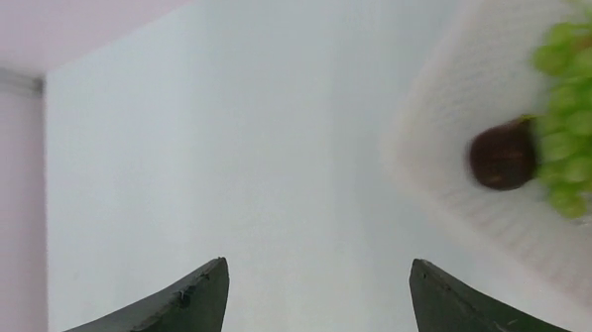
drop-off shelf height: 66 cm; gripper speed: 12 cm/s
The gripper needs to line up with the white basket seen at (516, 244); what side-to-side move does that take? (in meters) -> Right: 0.169 metres.
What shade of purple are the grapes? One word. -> Green
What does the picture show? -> A blurry view past two dark gripper fingers of a pale surface and a white container holding green grapes and a dark round item.
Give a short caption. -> Gripper near a white container of fruit
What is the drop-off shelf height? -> The drop-off shelf height is 66 cm.
